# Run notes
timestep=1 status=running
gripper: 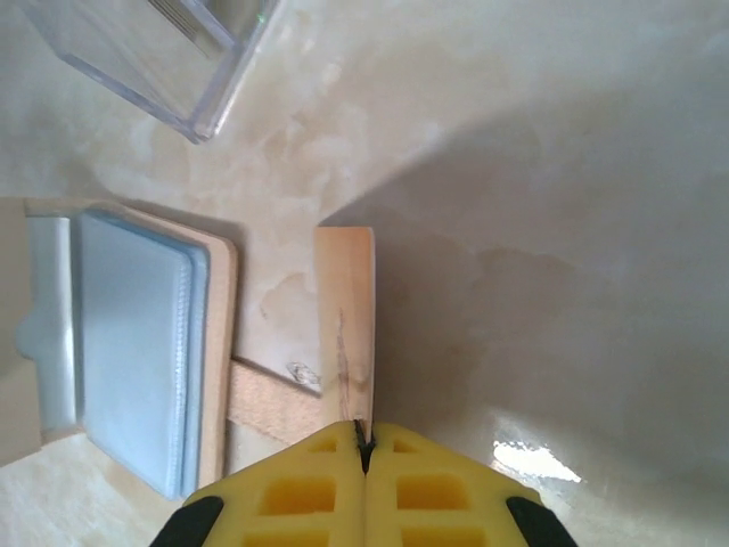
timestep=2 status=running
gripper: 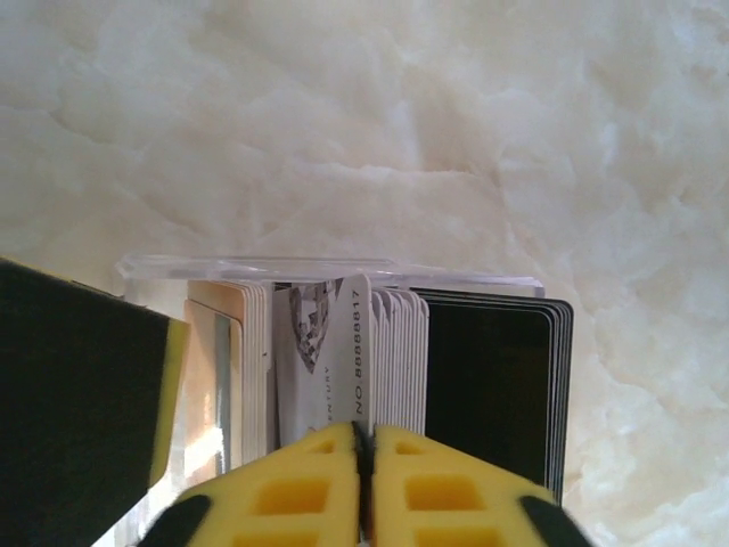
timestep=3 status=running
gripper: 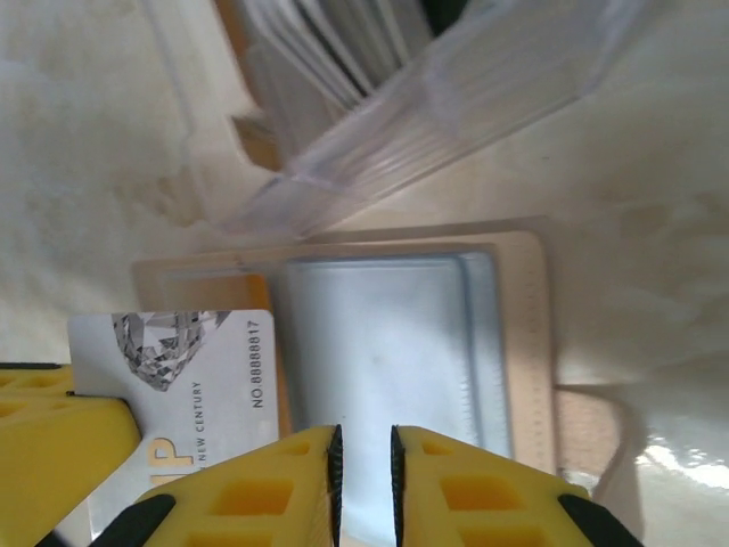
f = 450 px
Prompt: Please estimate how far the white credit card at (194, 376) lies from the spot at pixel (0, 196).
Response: Estimated: 0.256m.

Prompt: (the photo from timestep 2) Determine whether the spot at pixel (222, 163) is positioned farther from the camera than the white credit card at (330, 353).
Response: yep

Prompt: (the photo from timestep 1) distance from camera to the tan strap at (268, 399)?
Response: Roughly 0.144m.

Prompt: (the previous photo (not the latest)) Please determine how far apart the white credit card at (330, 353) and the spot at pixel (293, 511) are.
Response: Somewhere around 0.031m.

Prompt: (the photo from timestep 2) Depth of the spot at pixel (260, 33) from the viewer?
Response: 0.152m from the camera.

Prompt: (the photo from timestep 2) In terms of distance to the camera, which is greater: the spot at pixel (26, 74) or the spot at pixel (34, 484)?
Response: The spot at pixel (26, 74) is deeper.

